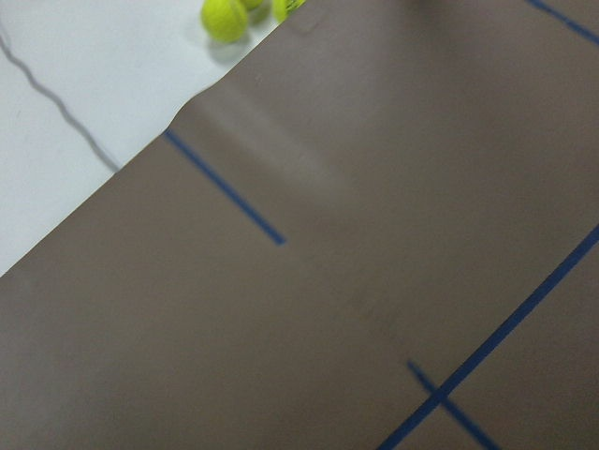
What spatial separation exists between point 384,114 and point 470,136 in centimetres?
9.3

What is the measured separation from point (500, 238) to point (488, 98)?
0.506 ft

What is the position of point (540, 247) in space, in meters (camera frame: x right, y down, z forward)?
(0.233, 0.019, 0.421)

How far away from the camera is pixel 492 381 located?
395 mm

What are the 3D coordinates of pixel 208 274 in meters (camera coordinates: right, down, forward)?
(-0.096, 0.049, 0.454)

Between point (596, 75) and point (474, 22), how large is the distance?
14.1 cm

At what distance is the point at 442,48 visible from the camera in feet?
1.61

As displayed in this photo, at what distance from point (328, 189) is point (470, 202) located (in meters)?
0.14

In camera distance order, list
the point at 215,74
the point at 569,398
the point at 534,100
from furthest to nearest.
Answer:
1. the point at 215,74
2. the point at 534,100
3. the point at 569,398

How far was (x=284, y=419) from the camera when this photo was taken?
40.8 centimetres

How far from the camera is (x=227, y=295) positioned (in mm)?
446

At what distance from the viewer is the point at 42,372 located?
0.45m

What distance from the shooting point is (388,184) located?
0.46m

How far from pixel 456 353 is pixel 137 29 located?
60.2 cm

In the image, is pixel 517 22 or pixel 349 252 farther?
pixel 517 22

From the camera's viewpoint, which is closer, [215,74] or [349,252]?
[349,252]

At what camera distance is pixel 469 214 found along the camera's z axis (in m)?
0.44

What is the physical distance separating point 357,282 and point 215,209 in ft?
0.56

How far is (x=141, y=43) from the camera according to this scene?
62.5 cm

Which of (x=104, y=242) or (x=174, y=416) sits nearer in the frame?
(x=174, y=416)

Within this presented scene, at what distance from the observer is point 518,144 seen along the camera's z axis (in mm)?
450

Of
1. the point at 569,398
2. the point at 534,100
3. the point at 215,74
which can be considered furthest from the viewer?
the point at 215,74

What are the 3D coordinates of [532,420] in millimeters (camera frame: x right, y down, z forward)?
(205, 170, 383)
